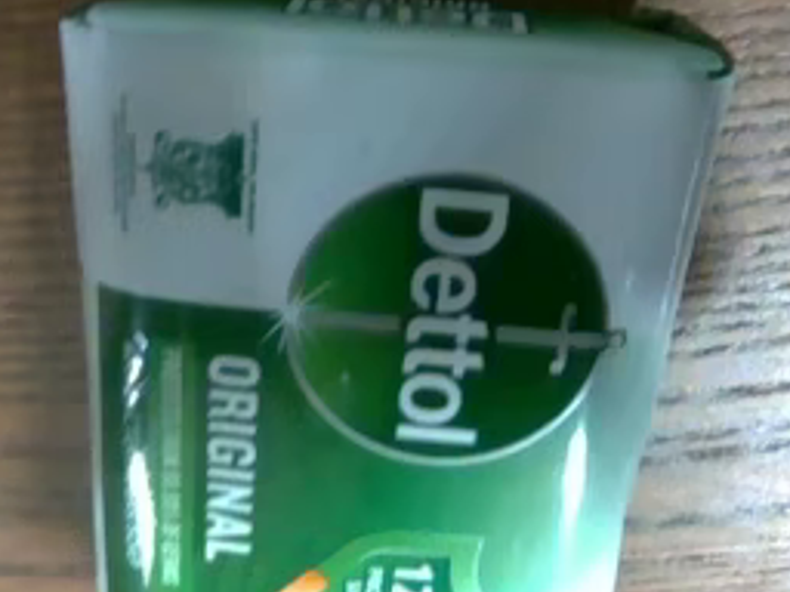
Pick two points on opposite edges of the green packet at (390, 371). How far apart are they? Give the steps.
Actual size ~ 5.3 cm
Edges: (94, 371), (665, 371)
Size in the image = 665 - 94 = 571 px
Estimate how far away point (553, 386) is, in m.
0.090
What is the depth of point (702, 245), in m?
0.115
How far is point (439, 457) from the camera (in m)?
0.093
